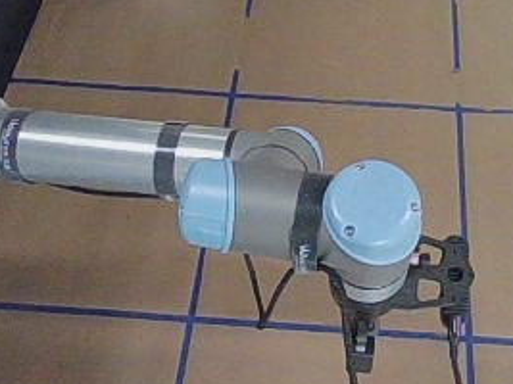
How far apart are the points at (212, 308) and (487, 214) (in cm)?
44.7
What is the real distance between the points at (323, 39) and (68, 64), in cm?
47.0
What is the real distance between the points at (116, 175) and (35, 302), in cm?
44.6
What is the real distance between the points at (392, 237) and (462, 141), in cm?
69.6
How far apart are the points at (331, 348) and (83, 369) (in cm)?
34.4
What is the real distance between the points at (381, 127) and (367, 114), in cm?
3.7
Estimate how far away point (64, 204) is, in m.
1.129
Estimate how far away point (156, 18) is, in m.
1.356
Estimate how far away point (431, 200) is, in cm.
113.0
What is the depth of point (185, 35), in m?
1.335
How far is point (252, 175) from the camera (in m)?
0.571
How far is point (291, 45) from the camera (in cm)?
131.9
